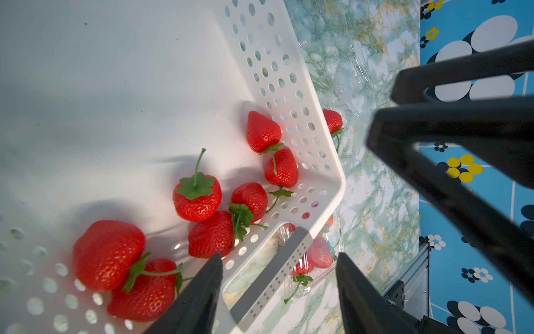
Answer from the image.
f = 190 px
Determine the axial distance between the fingertips and the strawberry at 108,248. Tell me briefly.

About 27 millimetres.

Compute the displacement from the fingertips to the white basket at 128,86 in the end-effector frame. Answer in a sentence.

Move 120 millimetres left, 68 millimetres up and 98 millimetres forward.

Should the TCP slide left or right to align with the strawberry at 108,248? Tell me briefly.

Left, as far as I can tell.

